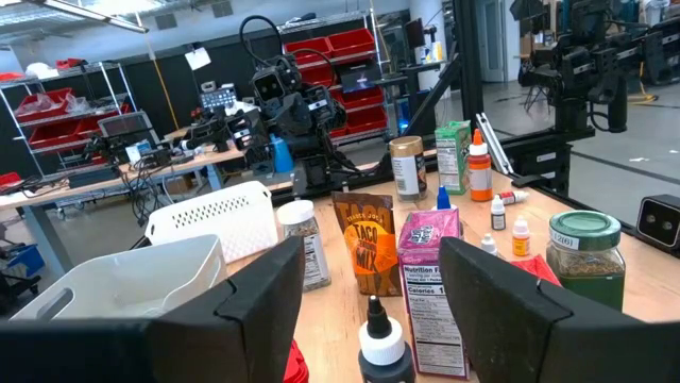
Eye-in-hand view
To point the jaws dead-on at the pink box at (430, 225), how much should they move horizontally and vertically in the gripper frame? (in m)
0.063 meters to the right / 0.066 meters down
